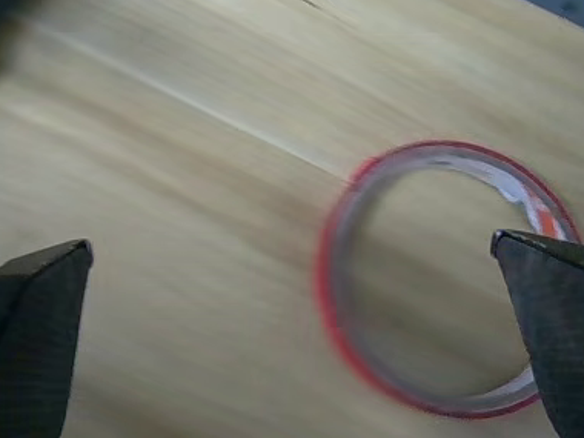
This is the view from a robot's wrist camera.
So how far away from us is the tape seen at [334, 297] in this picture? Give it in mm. 189mm.
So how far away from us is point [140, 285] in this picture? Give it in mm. 178mm.
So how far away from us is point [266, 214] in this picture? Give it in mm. 193mm.
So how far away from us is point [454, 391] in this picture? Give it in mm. 188mm.
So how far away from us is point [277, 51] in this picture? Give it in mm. 210mm.
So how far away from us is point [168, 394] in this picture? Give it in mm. 170mm.
